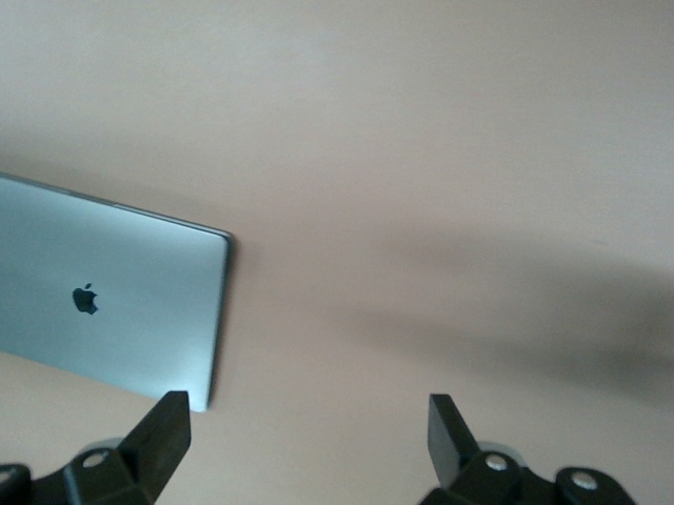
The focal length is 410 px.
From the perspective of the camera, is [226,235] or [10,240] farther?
[10,240]

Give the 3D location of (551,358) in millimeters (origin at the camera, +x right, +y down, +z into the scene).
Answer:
(200, 98, 382)

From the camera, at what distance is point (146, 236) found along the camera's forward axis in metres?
0.405

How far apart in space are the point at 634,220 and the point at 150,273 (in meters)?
0.452

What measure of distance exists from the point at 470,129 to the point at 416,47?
81mm

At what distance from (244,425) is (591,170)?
427 mm

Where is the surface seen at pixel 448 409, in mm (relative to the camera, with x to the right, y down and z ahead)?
(35, 51, 133)

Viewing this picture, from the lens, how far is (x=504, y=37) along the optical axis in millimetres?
323

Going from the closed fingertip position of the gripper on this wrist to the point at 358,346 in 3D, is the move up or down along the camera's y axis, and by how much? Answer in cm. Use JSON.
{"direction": "down", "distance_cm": 3.3}

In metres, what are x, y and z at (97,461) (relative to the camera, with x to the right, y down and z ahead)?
(-0.062, 0.053, 0.103)

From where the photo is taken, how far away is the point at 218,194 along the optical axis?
1.283 ft

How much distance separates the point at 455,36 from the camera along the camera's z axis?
32.8 centimetres

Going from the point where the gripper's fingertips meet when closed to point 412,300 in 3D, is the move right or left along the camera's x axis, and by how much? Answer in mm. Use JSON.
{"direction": "right", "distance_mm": 80}

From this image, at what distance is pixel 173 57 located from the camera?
36.6 cm

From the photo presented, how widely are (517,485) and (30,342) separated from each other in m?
0.540

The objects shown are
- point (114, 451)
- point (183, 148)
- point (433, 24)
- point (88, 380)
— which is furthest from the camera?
point (88, 380)

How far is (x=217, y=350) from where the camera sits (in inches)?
17.12

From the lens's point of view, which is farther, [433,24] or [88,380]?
[88,380]

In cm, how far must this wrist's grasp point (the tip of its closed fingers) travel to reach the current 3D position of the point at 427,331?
25.0

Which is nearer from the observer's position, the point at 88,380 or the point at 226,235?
the point at 226,235

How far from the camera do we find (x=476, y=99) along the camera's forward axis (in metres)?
0.337

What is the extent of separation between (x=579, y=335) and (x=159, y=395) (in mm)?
438

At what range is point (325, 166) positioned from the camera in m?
0.369

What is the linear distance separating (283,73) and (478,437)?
15.73 inches

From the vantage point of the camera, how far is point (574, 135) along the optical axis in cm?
33.3

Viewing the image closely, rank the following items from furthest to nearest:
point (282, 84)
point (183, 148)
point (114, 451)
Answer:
point (183, 148), point (282, 84), point (114, 451)

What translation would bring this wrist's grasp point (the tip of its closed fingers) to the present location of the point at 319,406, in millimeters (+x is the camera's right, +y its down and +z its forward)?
(-10, 103, 270)
